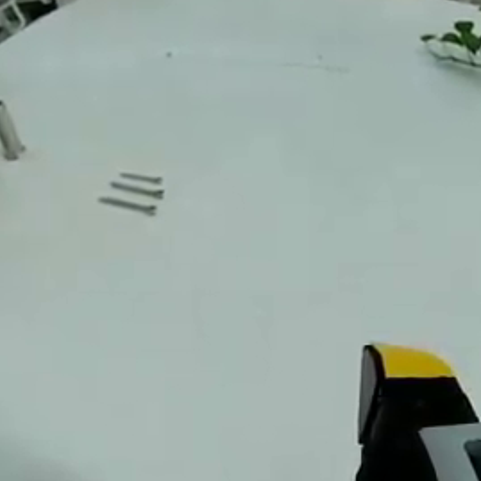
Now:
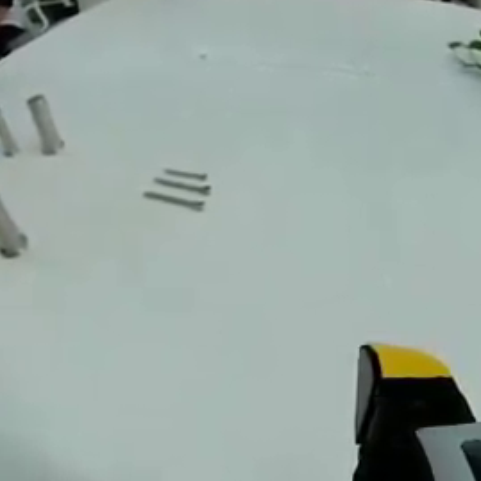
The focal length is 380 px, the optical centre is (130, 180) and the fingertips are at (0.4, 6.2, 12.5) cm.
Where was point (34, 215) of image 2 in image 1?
out of view
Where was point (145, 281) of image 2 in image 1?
[99, 287]
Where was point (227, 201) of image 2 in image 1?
[185, 204]
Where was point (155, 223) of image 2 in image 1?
[112, 229]
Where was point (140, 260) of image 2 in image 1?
[95, 266]
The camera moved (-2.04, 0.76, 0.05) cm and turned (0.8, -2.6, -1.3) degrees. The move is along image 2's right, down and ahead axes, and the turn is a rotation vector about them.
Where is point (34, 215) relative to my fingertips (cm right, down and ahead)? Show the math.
In image 1: out of view, so can't triangulate
Depth ≈ 33.3 cm
Right of the camera ≈ -8.7 cm
Down from the camera ≈ 3.1 cm
Offset = (right, down, depth) - fingertips = (-8.7, 3.1, 33.3) - (0.4, 6.2, 12.5) = (-9.1, -3.1, 20.8) cm
If I closed now, would that point be between the fingertips? no
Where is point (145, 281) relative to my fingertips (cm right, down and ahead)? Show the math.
In image 1: (99, 287)
Lens distortion: small
Without the rotation = (99, 287) rotated by (-0.8, 2.6, 1.3) degrees = (114, 292)
Shift in x = 114 - 145 = -31 px
Pixels from centre = 114 - 130 = -16 px
Depth = (focal length × move right - pixels from centre × move ahead) / shift = (380 × (-2.04) - (-16) × 0.05) / (-31) = (-775.2 - (-0.8)) / (-31) = -774.4 / (-31) = 25.0 cm
Right of the camera ≈ 1.0 cm
Down from the camera ≈ 6.8 cm
Offset = (right, down, depth) - fingertips = (1.0, 6.8, 25.0) - (0.4, 6.2, 12.5) = (0.6, 0.6, 12.5) cm
If I closed now, would that point be between the fingertips? no
